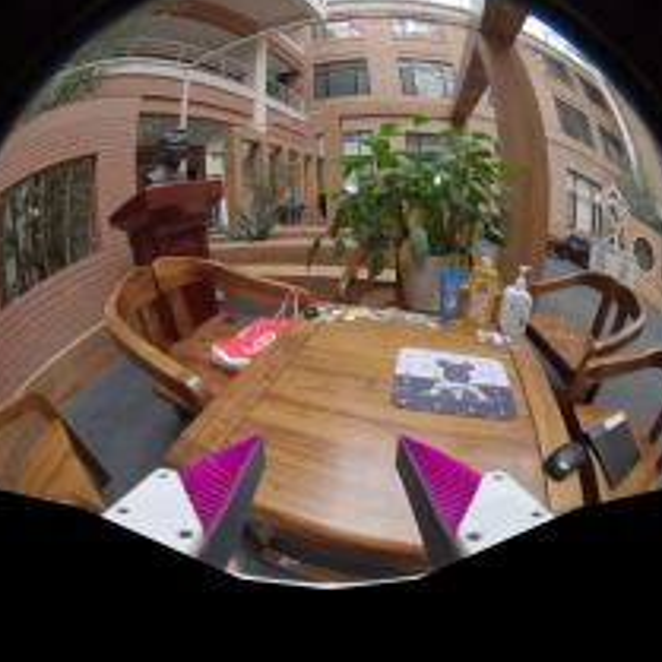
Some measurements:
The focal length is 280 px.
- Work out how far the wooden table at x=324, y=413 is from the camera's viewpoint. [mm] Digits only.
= 464
